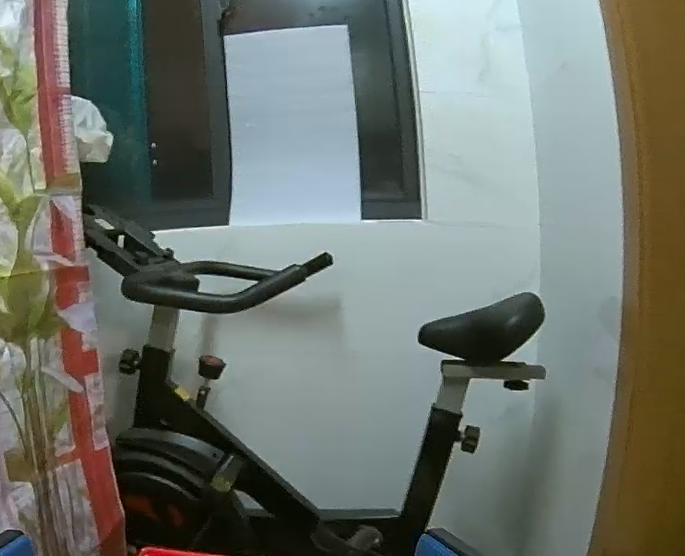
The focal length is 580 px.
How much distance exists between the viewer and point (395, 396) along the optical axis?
1.376 meters

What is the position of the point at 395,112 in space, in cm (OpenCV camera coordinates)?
(14.7, -42.9, 147.8)

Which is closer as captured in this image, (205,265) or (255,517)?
(255,517)

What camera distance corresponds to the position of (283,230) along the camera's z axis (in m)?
1.383

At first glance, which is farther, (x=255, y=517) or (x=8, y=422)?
(x=255, y=517)

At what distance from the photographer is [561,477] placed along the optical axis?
1.070 m

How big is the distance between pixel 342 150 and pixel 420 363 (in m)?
0.567

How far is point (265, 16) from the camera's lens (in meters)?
1.490

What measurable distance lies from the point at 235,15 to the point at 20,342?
3.643 feet

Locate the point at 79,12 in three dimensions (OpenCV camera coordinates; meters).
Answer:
(-0.763, -0.883, 1.591)

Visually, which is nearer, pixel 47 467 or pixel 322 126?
pixel 47 467

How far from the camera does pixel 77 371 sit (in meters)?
0.946

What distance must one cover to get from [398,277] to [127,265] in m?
0.624

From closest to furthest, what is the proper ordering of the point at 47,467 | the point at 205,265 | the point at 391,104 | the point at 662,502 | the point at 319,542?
the point at 662,502 < the point at 47,467 < the point at 319,542 < the point at 205,265 < the point at 391,104

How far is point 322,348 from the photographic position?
1387 mm

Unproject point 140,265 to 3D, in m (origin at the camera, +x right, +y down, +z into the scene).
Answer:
(-0.369, -0.029, 1.039)

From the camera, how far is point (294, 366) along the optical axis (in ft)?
4.575

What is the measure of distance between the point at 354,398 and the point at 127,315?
595 millimetres

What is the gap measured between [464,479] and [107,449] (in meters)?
0.862

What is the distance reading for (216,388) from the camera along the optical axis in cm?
141.4

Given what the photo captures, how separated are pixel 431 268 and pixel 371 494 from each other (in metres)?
0.568

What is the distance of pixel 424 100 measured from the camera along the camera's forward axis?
1325 millimetres

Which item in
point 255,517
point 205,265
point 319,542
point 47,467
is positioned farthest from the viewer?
point 205,265
